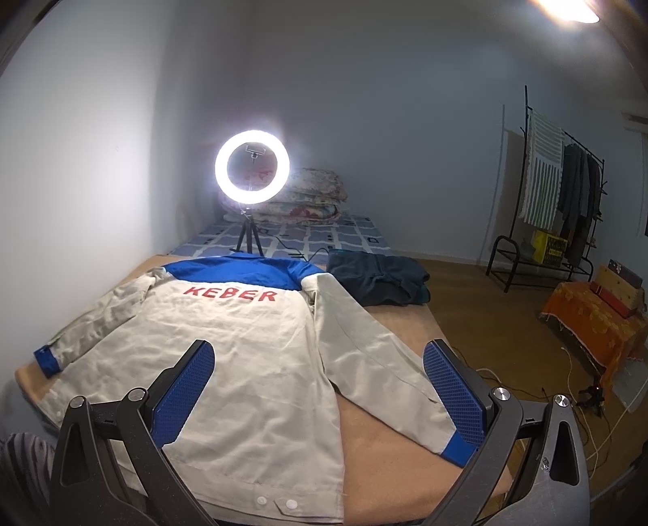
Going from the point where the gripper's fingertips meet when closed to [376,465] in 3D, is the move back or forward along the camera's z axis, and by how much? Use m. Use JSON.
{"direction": "forward", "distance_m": 0.134}

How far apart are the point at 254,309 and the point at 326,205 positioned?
0.978 m

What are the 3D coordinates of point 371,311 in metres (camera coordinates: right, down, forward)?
(0.132, 0.105, 0.626)

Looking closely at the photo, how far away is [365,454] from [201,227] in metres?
1.350

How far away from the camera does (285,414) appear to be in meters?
0.330

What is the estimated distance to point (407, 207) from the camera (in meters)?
1.912

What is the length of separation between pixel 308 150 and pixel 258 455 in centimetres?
189.8

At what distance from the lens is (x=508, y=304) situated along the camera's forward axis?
4.607ft

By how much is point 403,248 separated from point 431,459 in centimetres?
193.5

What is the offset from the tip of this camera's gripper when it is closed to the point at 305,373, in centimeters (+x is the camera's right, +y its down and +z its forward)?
(-2.6, 14.2, 27.7)

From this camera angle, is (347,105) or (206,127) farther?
(347,105)

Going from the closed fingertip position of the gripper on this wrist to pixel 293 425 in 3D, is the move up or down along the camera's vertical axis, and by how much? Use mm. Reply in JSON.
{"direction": "down", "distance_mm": 191}

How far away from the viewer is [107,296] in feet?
1.758

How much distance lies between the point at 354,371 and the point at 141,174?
3.146 feet

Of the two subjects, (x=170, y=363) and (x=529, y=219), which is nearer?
(x=170, y=363)

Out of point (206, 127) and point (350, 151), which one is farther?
point (350, 151)

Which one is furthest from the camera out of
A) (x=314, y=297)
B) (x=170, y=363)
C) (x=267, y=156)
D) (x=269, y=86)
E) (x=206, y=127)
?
(x=269, y=86)

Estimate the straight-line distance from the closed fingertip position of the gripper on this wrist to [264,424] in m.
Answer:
0.274

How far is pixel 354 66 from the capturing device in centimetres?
144.4

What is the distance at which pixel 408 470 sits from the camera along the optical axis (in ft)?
0.821

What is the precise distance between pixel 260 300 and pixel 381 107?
1772mm

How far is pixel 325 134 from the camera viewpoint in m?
1.697

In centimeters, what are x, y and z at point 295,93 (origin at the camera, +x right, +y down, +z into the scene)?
(-18.4, -136.9, 155.7)

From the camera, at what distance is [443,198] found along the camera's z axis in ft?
6.113

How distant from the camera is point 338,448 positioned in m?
0.280

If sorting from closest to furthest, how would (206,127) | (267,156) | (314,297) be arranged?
(314,297)
(267,156)
(206,127)

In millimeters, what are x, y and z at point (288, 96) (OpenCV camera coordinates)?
(-240, -1351, 1563)
